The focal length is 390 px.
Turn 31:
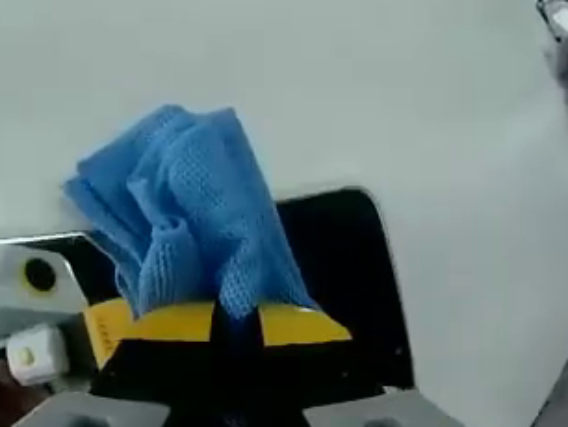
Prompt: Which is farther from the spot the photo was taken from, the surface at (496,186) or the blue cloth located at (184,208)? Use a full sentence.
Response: For the surface at (496,186) versus the blue cloth located at (184,208), the deeper object is the surface at (496,186).

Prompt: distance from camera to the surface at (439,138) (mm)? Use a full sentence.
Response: The range from the camera to the surface at (439,138) is 256mm.

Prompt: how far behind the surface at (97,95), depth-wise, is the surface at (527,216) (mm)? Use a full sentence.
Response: Taking the surface at (97,95) as the reference, the surface at (527,216) is farther away by 201mm.

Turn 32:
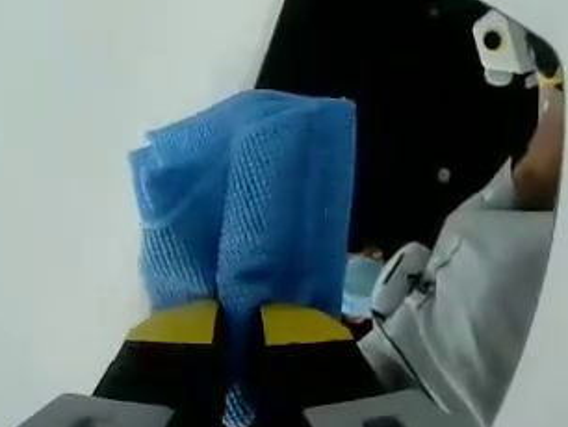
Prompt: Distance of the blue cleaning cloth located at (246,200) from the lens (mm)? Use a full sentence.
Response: The photo places the blue cleaning cloth located at (246,200) at a depth of 114mm.

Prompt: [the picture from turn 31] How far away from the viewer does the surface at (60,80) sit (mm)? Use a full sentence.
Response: Seen from the camera, the surface at (60,80) lies at a depth of 124mm.

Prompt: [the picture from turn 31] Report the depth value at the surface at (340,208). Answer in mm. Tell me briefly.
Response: The surface at (340,208) is at a depth of 184mm.

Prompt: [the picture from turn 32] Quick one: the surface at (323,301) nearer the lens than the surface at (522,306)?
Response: yes

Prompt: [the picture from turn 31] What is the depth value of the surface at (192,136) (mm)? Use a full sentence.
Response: The surface at (192,136) has a depth from the camera of 125mm.

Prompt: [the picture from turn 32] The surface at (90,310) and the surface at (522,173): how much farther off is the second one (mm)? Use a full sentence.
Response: The additional distance from the camera to the surface at (522,173), beyond the surface at (90,310), is 33mm.

